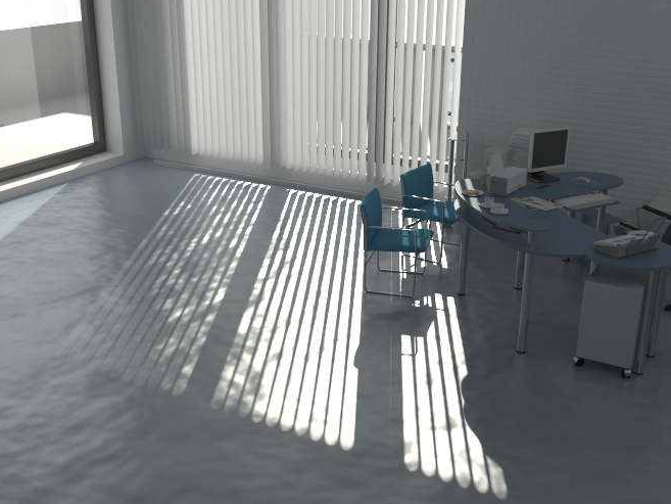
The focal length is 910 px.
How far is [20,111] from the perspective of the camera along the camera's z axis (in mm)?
9818

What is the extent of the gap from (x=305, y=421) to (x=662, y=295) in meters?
2.50

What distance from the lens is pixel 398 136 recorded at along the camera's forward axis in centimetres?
928

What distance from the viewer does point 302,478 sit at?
15.4ft

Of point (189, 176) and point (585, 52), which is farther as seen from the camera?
point (189, 176)

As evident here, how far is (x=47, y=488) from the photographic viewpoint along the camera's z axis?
181 inches

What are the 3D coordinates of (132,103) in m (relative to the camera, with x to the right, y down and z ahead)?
(-2.41, -1.75, 10.83)

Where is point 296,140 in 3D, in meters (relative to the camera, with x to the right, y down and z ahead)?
(-0.42, -1.20, 9.86)

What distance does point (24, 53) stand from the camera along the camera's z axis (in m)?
9.73

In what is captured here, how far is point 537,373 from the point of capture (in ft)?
19.1

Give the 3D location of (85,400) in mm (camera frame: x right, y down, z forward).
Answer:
(-1520, 900, 5455)

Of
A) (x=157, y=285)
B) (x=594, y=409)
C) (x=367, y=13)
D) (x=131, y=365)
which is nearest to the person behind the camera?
(x=594, y=409)

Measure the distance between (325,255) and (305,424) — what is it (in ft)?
9.43

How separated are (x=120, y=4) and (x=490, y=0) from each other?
4408 mm

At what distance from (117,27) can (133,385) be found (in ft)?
19.6

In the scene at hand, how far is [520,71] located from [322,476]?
16.1 feet

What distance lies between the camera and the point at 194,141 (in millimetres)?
10580

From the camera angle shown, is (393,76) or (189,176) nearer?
(393,76)

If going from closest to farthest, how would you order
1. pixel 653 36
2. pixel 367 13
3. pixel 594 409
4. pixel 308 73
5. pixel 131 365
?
pixel 594 409
pixel 131 365
pixel 653 36
pixel 367 13
pixel 308 73

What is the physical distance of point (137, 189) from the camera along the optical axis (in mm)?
9795

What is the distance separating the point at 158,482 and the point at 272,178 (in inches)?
235

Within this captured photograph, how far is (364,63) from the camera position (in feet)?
30.2

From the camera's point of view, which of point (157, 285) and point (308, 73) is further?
point (308, 73)
